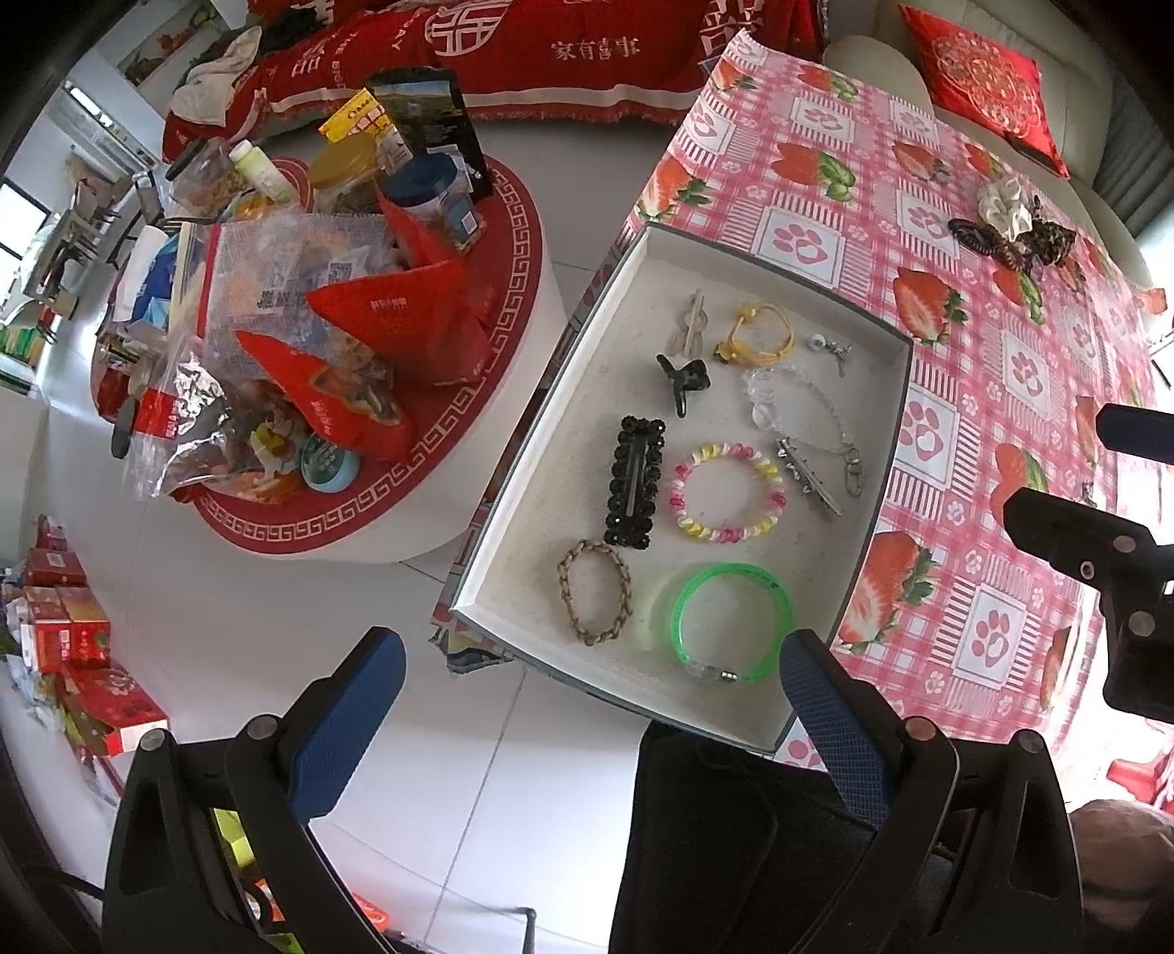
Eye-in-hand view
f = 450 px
Input: How wide is the black beaded hair clip at x=642, y=439 where the fingers would close on it in inches? Tell me briefly.
Output: Roughly 1.0 inches.
Input: What's the camera depth reading for the tray in inches? Tell me briefly.
Output: It's roughly 10.9 inches from the lens.
Input: The black beaded hair clip at x=642, y=439 length in inches? Tell me briefly.
Output: Around 3.0 inches long.
Input: What's the depth of the silver clip at x=797, y=465 in this frame in inches? Tell me briefly.
Output: About 10.3 inches from the camera.
